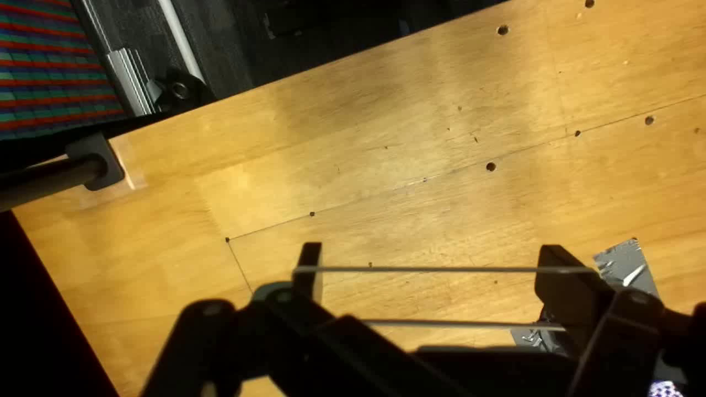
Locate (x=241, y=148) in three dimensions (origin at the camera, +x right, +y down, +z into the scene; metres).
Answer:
(-0.119, -0.055, 0.425)

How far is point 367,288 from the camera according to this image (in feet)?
1.530

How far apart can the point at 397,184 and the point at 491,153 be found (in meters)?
0.101

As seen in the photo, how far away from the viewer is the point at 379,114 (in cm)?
41.1

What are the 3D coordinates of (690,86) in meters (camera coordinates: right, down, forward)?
(0.327, -0.111, 0.395)

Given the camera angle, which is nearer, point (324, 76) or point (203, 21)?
point (324, 76)

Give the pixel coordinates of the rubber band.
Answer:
(441, 270)

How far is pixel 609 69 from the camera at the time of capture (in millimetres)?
393

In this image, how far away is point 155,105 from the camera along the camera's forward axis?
3.987ft

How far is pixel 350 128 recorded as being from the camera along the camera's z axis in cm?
41.6

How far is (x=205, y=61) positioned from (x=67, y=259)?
2.874 ft

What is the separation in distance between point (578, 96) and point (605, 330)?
0.373 metres

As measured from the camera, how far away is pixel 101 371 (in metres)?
0.514

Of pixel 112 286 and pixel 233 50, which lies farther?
pixel 233 50

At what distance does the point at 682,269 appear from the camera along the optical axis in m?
0.450

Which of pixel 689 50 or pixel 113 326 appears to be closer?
pixel 689 50

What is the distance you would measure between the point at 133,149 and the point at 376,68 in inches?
10.61

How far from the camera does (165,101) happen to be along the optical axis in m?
1.228
